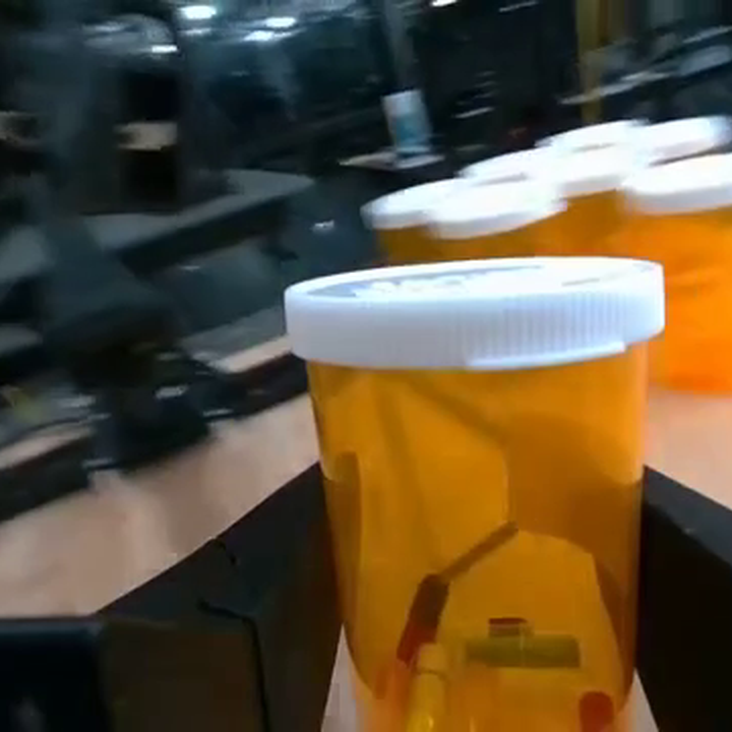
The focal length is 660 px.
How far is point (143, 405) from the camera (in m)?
0.58
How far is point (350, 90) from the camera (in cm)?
330.5
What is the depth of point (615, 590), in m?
0.08
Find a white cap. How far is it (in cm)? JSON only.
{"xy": [547, 312], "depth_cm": 6.9}
